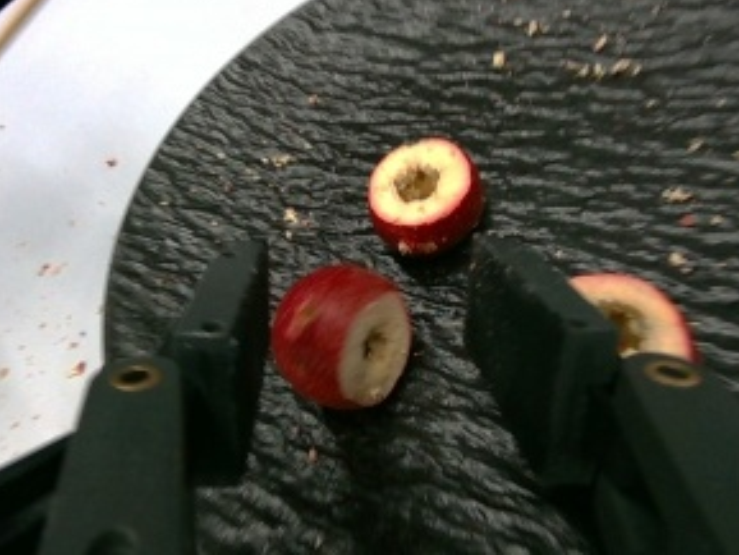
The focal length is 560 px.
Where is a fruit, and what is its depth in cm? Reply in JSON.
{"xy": [341, 331], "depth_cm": 11.0}
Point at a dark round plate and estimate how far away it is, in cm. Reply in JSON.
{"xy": [663, 167], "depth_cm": 13.0}
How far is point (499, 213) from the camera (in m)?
0.143
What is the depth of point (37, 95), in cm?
31.3
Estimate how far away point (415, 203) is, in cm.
13.4
